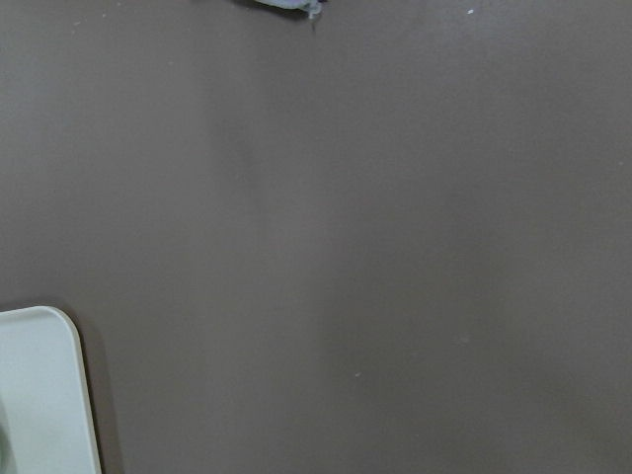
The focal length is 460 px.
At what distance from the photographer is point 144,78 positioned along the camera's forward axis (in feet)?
1.23

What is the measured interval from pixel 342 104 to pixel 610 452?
0.29 metres

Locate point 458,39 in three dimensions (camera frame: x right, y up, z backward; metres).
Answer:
(0.094, 0.130, -0.304)

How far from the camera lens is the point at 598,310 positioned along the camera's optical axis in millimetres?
285

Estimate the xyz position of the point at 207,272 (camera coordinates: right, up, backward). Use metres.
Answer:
(-0.087, -0.029, -0.364)

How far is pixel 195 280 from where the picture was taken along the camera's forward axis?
36.8 cm

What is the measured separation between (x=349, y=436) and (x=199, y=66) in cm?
30.5

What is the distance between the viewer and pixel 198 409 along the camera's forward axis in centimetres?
37.1

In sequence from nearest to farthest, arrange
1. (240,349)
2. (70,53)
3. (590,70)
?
(590,70) → (240,349) → (70,53)

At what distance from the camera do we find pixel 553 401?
0.29 meters

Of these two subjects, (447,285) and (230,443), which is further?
(230,443)

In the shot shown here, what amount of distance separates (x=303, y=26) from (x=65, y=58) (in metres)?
0.22

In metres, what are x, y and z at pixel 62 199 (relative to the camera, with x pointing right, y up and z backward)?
(-0.225, 0.032, -0.404)

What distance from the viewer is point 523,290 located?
29.7cm

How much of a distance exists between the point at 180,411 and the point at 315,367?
125 millimetres

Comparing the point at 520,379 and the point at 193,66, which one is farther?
the point at 193,66

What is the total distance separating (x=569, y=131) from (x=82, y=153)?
378mm

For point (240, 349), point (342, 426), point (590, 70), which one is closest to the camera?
point (590, 70)

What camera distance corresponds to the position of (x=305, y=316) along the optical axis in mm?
341

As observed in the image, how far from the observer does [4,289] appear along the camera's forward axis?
1.401ft

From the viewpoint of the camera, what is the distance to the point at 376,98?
321 mm
